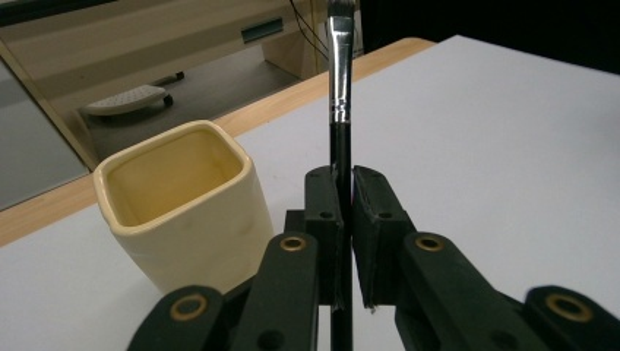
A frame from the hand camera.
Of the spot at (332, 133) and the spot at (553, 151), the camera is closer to the spot at (332, 133).
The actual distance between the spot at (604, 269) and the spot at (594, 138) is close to 17 centimetres.
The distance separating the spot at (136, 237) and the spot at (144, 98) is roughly 171 centimetres.
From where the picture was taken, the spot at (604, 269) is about 23 centimetres away.
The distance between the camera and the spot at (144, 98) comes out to 162 centimetres.
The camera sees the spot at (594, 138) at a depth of 33 centimetres.
